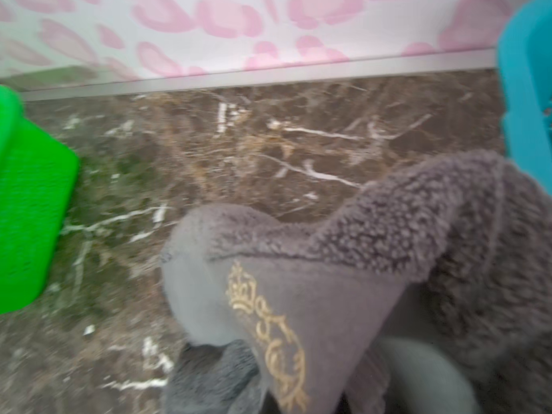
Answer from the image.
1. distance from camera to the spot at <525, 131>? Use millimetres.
About 119 mm.
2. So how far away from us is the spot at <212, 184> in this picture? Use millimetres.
About 311 mm.
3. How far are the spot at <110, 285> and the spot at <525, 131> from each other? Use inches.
About 15.5 in.
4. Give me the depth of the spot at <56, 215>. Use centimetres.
About 37.0 cm.
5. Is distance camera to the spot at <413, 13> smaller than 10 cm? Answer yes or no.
No.
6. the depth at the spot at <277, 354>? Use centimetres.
About 6.7 cm.
